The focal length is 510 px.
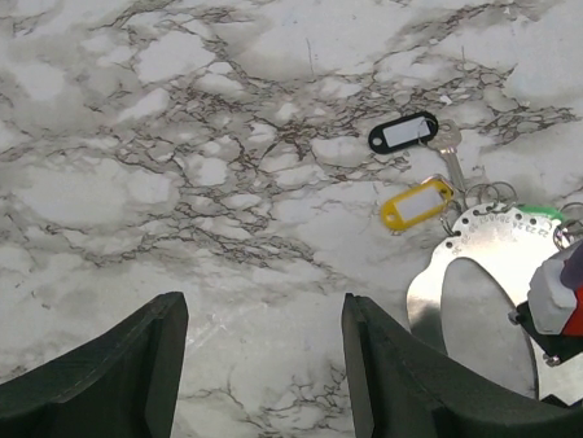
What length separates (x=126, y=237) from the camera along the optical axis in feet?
1.138

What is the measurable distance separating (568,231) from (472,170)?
7.3 centimetres

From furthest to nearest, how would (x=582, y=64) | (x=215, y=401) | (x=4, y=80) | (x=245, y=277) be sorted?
(x=4, y=80) > (x=582, y=64) > (x=245, y=277) > (x=215, y=401)

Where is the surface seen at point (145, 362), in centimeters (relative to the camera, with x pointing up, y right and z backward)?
(-3.1, -3.1, -10.7)

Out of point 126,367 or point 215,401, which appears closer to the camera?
point 126,367

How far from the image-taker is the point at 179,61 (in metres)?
0.383

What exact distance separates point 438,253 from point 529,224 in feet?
0.205

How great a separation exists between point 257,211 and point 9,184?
18.2cm

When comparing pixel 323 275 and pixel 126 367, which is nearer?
pixel 126 367

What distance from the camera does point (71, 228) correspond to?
35.1cm

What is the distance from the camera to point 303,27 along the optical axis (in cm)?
38.5

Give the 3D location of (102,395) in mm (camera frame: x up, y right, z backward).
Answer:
(-29, -31, -83)

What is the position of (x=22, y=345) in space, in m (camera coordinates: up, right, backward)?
(-0.084, -0.179, -0.331)

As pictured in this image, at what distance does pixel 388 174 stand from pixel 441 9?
5.38 inches

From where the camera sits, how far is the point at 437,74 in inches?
14.47

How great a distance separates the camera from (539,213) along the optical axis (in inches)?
13.18

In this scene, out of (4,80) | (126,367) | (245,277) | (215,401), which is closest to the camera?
(126,367)

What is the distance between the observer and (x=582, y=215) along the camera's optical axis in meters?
0.333

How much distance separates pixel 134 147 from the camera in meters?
0.365

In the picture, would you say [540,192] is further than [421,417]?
Yes

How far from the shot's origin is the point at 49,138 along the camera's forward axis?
37.2 centimetres

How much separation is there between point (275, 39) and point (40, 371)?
0.338m

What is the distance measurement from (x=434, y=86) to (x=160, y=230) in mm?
218
